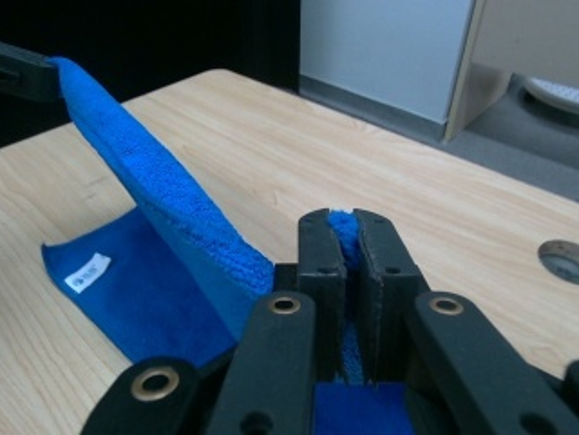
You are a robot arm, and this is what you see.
Between point x=245, y=270 and point x=460, y=356, the one more in the foreground is point x=460, y=356.
Between point x=520, y=29 and point x=398, y=113, the more distant from the lens is point x=398, y=113.
From the viewpoint of this photo, point x=13, y=227 is 369 millimetres away.
The z-distance from the camera to point x=413, y=209 is 364 millimetres.
